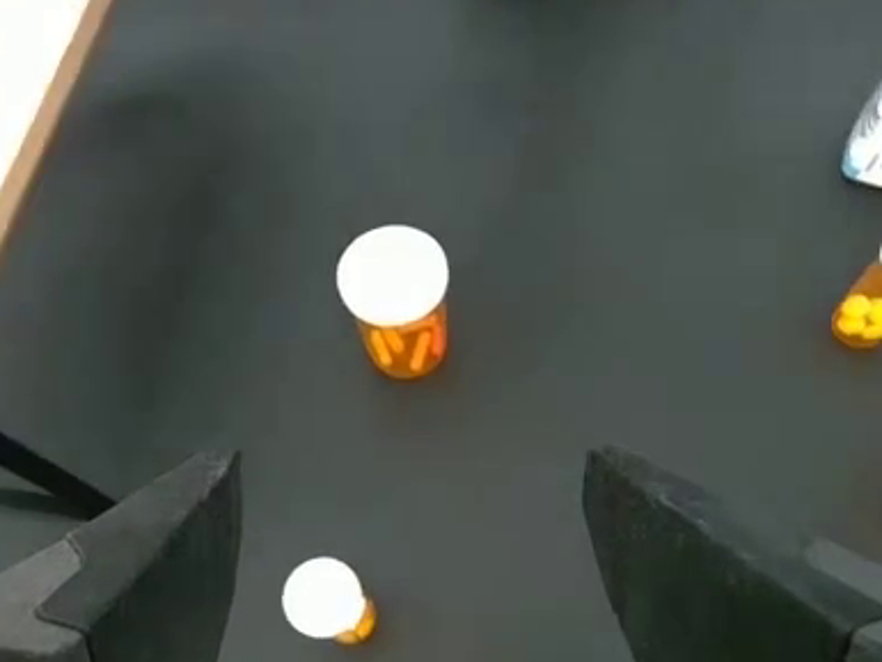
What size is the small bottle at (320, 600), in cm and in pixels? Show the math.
Actual size ≈ 3.3 cm
Edge pixels: (282, 600), (372, 600)
Size in pixels = 372 − 282 = 90 px
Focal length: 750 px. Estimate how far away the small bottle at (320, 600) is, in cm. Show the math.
Depth = focal length × actual size / size in pixels = 750 × 3.3 / 90 = 27.5 cm
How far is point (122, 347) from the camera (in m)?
0.40
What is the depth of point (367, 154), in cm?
42.6
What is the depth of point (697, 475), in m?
0.32
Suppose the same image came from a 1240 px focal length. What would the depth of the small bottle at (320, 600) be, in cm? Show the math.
Depth = focal length × actual size / size in pixels = 1240 × 3.3 / 90 = 45.5 cm
